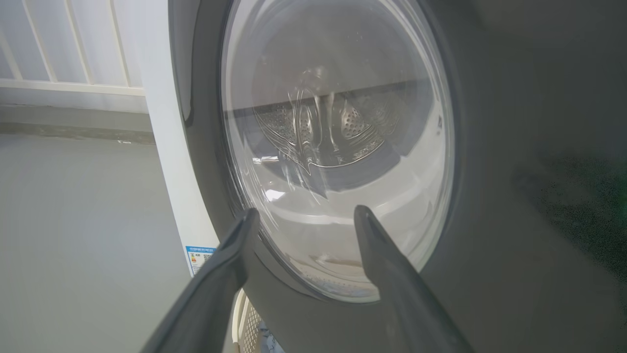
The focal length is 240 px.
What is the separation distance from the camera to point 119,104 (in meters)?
1.226

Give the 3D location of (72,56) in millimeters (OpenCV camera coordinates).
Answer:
(-1124, -548, 1069)

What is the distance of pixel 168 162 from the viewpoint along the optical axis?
41.5 centimetres

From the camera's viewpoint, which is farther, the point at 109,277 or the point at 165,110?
the point at 109,277

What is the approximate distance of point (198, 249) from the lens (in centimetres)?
52.6

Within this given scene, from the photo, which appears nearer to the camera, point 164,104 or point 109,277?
point 164,104

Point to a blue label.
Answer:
[200,255]

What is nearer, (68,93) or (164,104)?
(164,104)

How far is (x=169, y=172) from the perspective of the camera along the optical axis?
16.77 inches

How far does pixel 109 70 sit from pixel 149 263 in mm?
1030

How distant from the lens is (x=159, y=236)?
0.701 meters

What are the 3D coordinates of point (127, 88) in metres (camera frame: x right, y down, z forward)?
(-0.911, -0.418, 1.160)

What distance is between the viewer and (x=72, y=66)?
1097 millimetres

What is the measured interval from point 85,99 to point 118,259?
1070 millimetres

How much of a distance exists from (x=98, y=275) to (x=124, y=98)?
3.267 ft

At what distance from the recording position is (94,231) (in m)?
0.692

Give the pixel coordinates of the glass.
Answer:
(338, 146)

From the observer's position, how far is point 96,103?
121.9 cm

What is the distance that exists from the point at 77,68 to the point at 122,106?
24.3 cm
